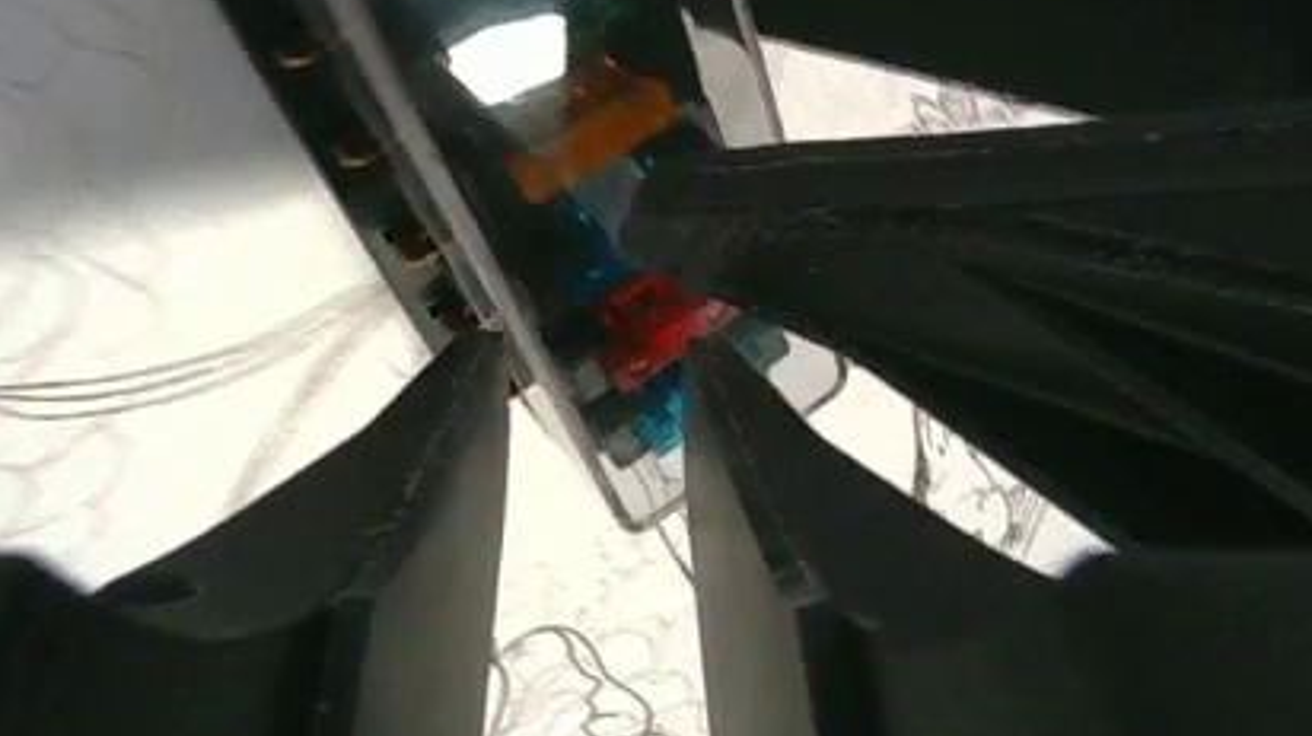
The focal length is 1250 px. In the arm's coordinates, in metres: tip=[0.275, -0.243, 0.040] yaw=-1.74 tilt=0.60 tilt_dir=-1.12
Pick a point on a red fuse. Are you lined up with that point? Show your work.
Red fuse: at (651, 317)
Where the gripper would land, going straight down: (554, 358)
Error right in the image ≈ 0.013 m
Error up in the image ≈ 0.003 m
Image right, in the arm's axes = (cos(yaw), sin(yaw)) = (cos(-1.74), sin(-1.74)) = (-0.168, -0.986)
Image up, in the arm's axes = (-sin(yaw), cos(yaw)) = (0.986, -0.168)
Move = error right · image right + error up · image up = 0.013 · (-0.168, -0.986) + 0.003 · (0.986, -0.168) = (0.001, -0.013) m
Target = tip + move = (0.275, -0.243) + (0.001, -0.013) = (0.276, -0.256) m
Length of the move = √(0.001² + (-0.013)²) = 0.013 m
Lined up (within 0.02 m)? 0.013 < 0.02, so yes
